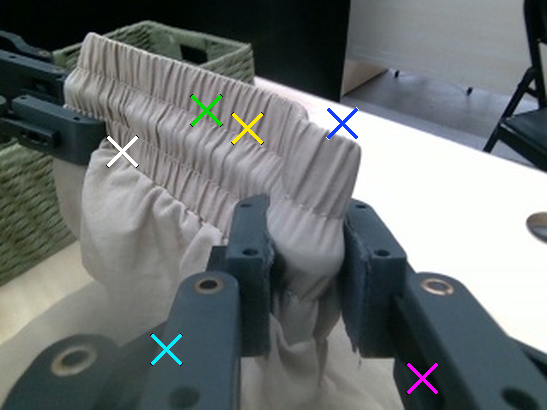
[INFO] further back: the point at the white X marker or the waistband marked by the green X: point at the white X marker
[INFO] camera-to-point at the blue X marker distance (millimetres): 528
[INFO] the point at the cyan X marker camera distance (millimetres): 53
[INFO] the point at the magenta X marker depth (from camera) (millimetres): 66
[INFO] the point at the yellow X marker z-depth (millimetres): 125
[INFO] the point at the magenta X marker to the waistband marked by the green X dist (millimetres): 108
